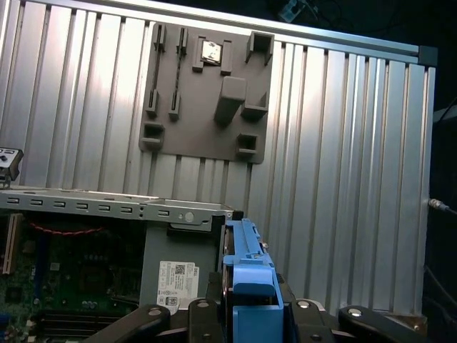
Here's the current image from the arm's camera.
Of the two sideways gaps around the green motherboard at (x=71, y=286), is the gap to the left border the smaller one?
yes

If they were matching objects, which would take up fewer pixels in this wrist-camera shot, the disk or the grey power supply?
the grey power supply

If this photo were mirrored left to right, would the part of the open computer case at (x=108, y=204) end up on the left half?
no

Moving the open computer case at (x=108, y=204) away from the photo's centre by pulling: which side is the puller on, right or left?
left

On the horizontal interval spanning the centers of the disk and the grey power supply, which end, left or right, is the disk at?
right

